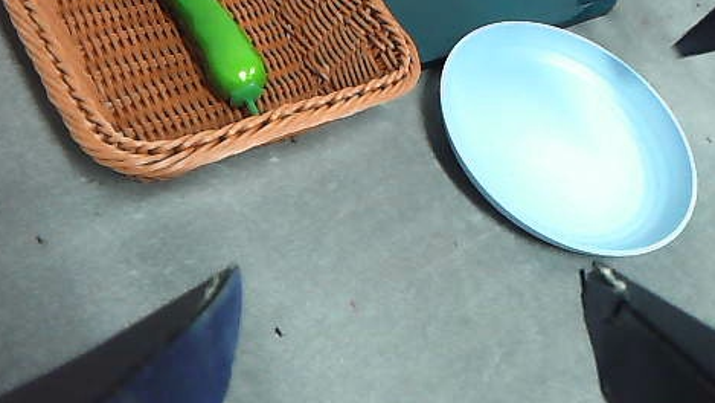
[request] On which side, left or right, of the fingers is the wicker basket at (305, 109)?
[reply] left
[request] Am I to the right of the pepper, meaning I should slide left? True or false?
[reply] true
[request] What's the approach distance from the fingertips to the pepper (centimeters)? Digits only.
[reply] 29.1
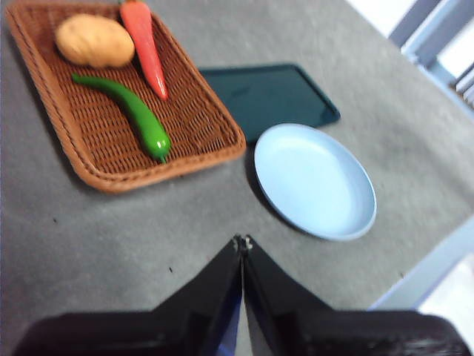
[request] On which side, left or right, of the fingers is the potato?
[reply] left
[request] Am I to the right of the pepper, meaning I should slide left? True or false?
[reply] true
[request] What's the approach distance from the fingertips to the pepper (centimeters)? Digits only.
[reply] 28.9
